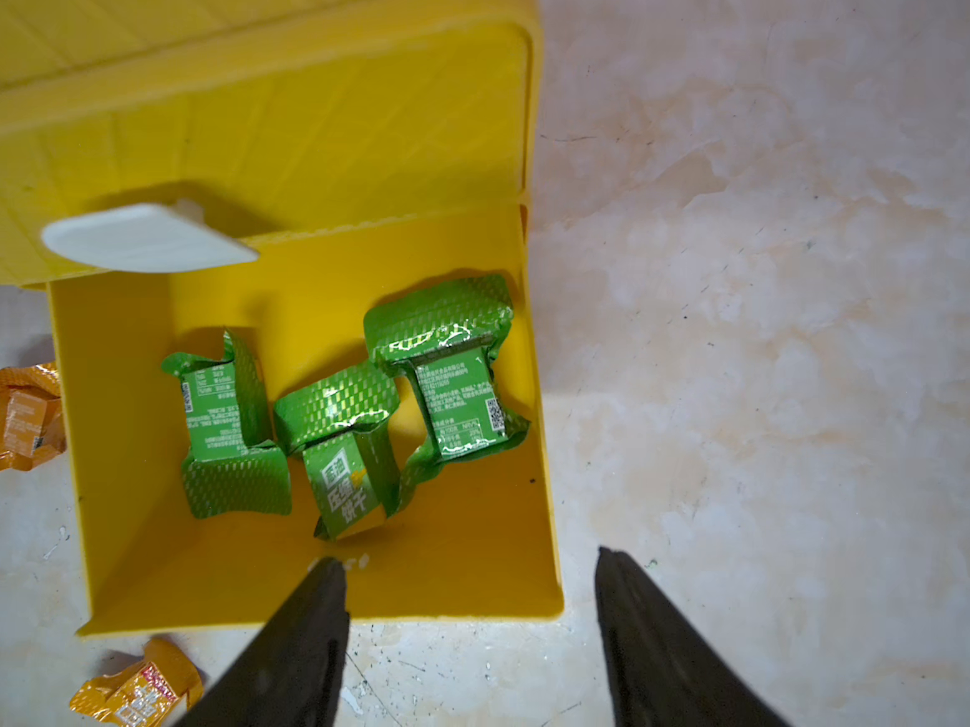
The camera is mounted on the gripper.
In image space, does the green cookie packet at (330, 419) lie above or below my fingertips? above
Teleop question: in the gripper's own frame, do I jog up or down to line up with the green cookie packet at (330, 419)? down
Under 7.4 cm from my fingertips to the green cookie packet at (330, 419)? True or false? false
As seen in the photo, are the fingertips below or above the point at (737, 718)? above
